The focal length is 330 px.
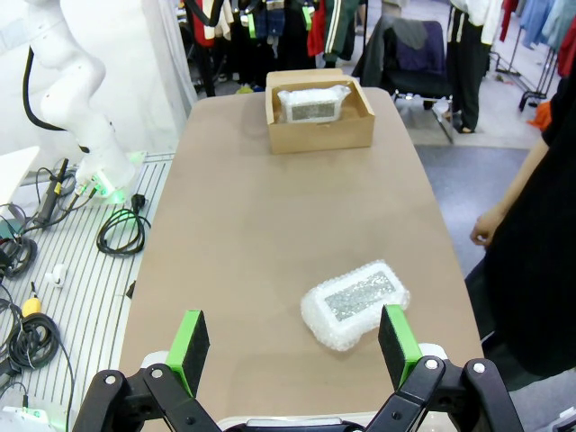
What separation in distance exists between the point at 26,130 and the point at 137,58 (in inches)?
43.40

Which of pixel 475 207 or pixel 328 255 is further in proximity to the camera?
pixel 475 207

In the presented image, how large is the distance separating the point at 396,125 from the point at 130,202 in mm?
772

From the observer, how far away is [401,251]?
57.0cm

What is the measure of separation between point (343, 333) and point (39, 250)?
899 millimetres

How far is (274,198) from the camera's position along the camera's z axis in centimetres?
67.1

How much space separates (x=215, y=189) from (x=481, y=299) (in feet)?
2.20

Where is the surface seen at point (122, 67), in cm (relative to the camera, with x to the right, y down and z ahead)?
(-97.0, -91.3, 160.4)

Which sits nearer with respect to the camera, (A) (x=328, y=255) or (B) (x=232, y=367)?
(B) (x=232, y=367)

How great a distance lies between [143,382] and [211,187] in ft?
2.09

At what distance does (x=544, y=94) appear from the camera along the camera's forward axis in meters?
2.41

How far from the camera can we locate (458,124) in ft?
7.36

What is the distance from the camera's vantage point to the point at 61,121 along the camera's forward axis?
0.64m

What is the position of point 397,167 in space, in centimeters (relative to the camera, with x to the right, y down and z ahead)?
(24.6, -12.4, 70.9)

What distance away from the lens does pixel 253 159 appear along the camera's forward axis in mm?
753

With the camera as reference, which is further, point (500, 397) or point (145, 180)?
point (145, 180)

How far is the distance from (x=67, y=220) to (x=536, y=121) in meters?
3.33

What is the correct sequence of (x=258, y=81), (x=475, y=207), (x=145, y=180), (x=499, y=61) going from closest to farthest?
(x=145, y=180), (x=475, y=207), (x=258, y=81), (x=499, y=61)

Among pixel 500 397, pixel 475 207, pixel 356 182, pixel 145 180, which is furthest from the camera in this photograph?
pixel 475 207

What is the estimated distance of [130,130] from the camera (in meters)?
1.97

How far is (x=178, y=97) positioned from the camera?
79.55 inches

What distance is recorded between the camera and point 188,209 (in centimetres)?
66.9

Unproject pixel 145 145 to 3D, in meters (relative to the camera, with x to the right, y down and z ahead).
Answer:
(-0.989, -0.536, 2.084)
